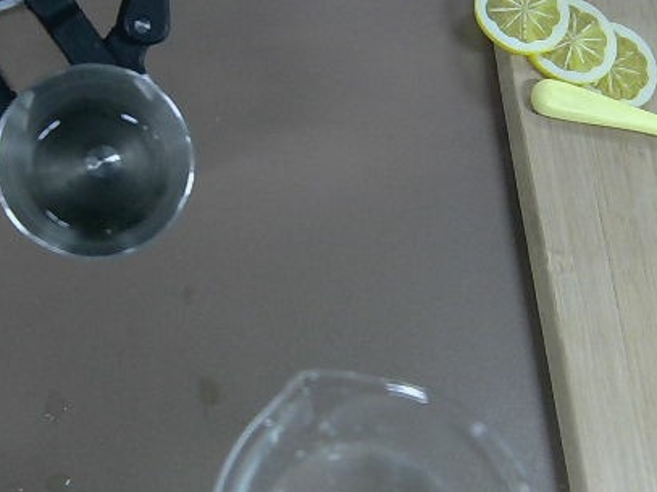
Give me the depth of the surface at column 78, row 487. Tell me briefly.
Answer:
Close to 37.0cm.
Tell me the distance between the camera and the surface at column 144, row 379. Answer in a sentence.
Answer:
The depth is 38.5cm.
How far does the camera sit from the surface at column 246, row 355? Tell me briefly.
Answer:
Approximately 40.0cm.
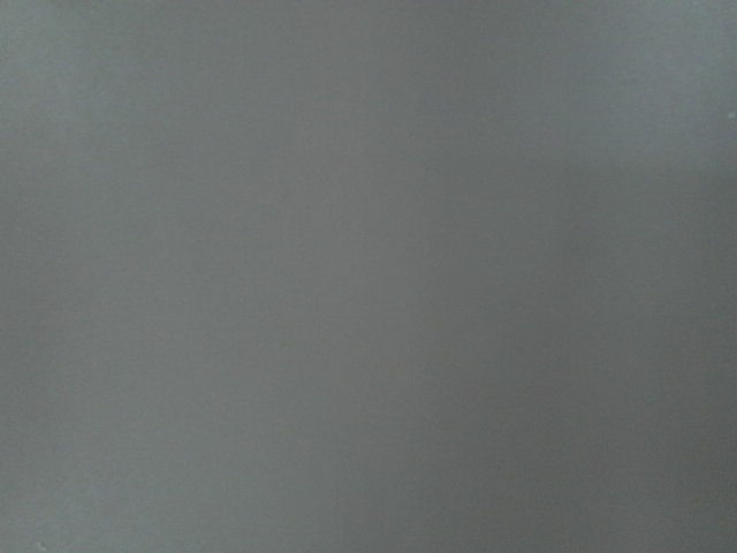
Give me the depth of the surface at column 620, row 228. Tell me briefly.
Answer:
Close to 39.6cm.
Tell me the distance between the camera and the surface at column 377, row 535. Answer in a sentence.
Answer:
The depth is 37.3cm.
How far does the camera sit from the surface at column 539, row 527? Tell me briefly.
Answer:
Approximately 37.6cm.
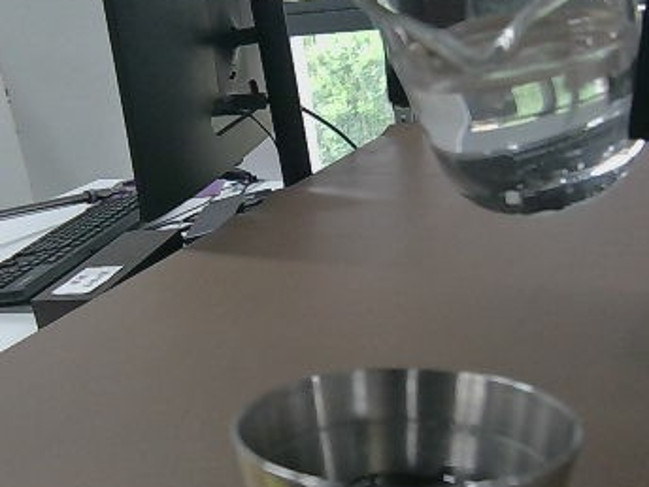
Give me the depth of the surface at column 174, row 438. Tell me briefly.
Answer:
Close to 56.0cm.
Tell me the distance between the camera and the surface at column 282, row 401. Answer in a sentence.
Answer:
The depth is 12.6cm.
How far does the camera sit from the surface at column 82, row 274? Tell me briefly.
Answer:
Approximately 101.1cm.
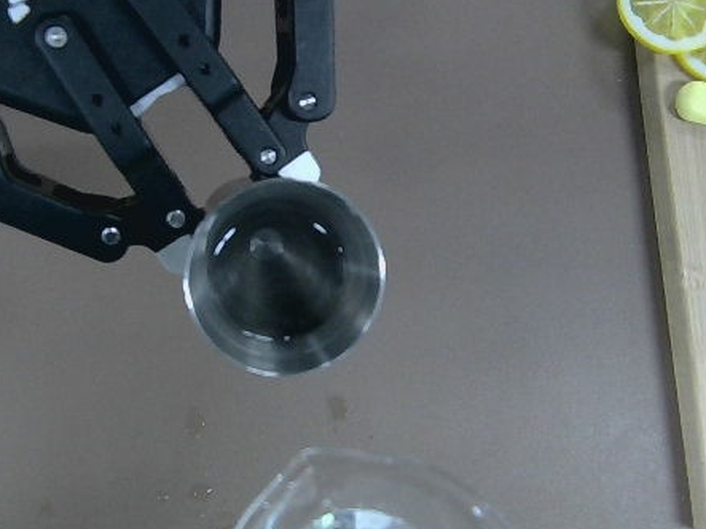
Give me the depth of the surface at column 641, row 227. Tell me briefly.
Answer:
Close to 43.5cm.
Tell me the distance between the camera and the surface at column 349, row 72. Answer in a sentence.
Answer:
The depth is 40.6cm.
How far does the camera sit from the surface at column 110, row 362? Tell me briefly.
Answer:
Approximately 37.2cm.
